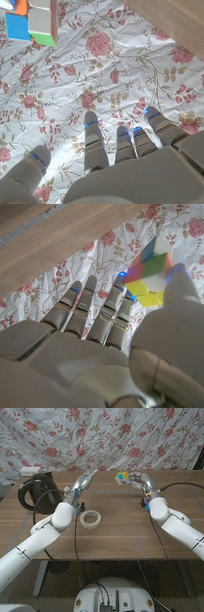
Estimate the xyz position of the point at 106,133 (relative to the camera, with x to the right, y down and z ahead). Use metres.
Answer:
(0.016, 0.096, 0.578)

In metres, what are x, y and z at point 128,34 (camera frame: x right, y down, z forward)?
(0.088, -0.197, 0.587)

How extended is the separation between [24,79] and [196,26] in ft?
2.009

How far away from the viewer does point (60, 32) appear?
68.1 cm

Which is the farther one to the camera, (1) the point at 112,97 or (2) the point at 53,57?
(2) the point at 53,57

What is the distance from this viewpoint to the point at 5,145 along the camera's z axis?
0.729 meters

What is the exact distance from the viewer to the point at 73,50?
651 mm

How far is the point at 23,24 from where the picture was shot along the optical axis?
0.209 m

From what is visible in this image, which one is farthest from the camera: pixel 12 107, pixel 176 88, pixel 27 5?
pixel 12 107

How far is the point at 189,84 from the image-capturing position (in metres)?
0.500

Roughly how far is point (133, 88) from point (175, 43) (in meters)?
0.177

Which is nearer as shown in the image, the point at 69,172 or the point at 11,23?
the point at 11,23

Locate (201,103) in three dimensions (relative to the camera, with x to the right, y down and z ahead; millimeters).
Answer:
(279, 6, 480)

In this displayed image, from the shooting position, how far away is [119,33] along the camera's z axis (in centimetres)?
59.8

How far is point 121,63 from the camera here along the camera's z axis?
0.592 meters

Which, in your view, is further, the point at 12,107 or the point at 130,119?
the point at 12,107

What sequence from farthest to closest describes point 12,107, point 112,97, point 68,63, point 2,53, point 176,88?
1. point 2,53
2. point 12,107
3. point 68,63
4. point 112,97
5. point 176,88

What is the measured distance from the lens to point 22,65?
2.424ft

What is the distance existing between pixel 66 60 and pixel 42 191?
44.8 centimetres

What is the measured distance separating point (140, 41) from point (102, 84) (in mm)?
173

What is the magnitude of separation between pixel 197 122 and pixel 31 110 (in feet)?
1.881

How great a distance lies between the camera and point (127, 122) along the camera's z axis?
21.68 inches

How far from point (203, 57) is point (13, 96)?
0.683 metres
